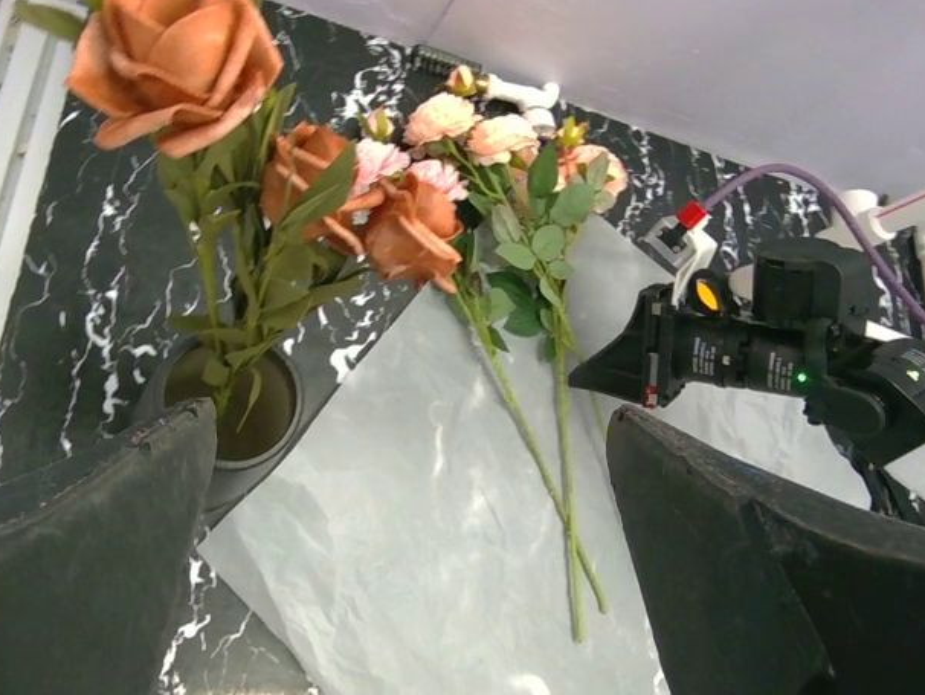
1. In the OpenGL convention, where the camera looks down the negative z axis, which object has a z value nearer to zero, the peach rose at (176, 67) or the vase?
The peach rose
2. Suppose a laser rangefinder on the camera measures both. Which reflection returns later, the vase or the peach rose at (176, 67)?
The vase
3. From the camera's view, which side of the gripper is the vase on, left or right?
Left
